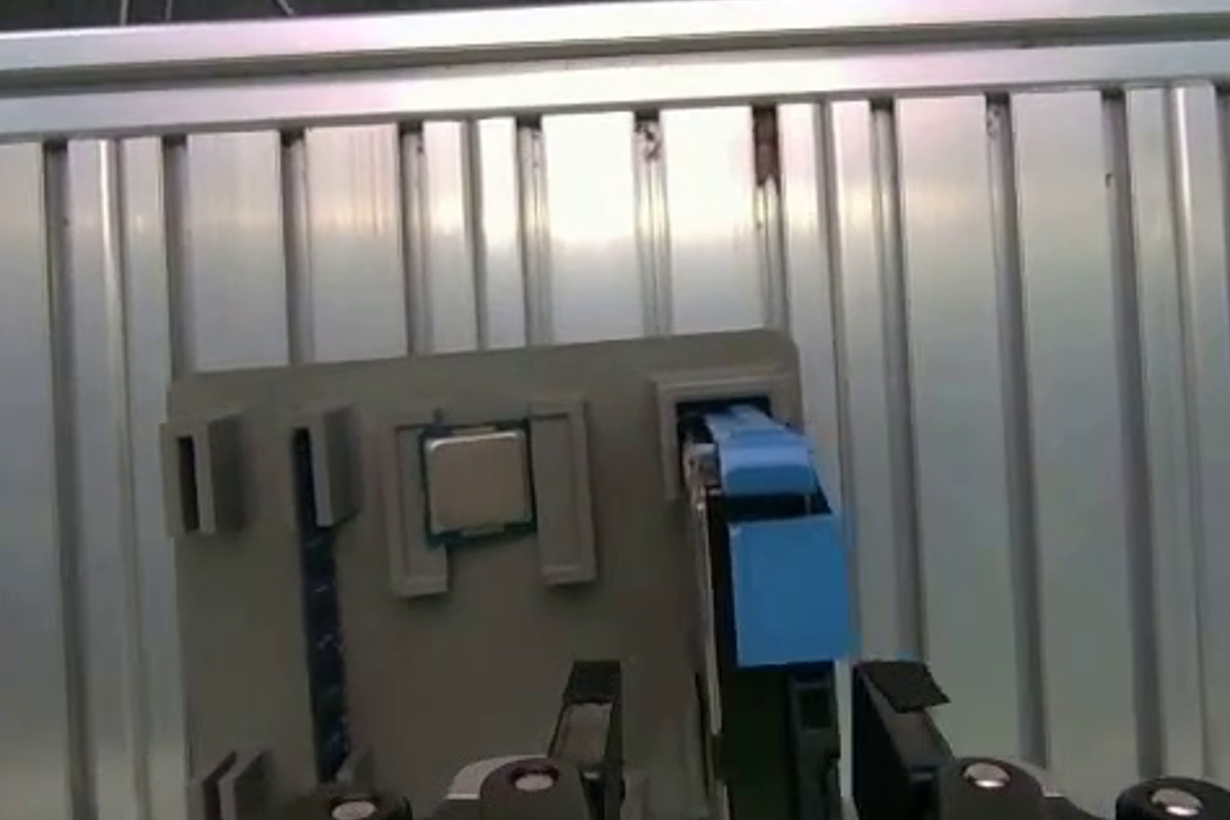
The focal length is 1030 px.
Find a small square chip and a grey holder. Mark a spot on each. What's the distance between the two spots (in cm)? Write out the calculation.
Small square chip: pixel (476, 483), depth ≈ 32.6 cm
Grey holder: pixel (605, 390), depth ≈ 33.6 cm
Gap in the image plane ≈ 5.0 cm
Depth gap = 33.6 - 32.6 = 1.0 cm
Distance = √(gap in the image plane² + depth gap²) = √(5.0² + 1.0²) = 5.1 cm
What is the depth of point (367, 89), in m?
0.35
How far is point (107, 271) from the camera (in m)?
0.34
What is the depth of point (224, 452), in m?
0.32
